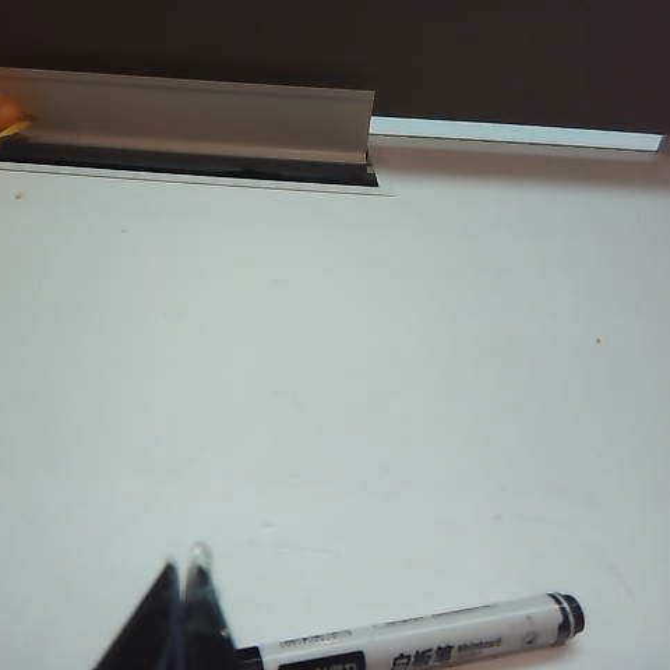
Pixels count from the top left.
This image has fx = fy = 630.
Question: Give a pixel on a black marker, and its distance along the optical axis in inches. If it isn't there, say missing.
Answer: column 429, row 641, 8 inches

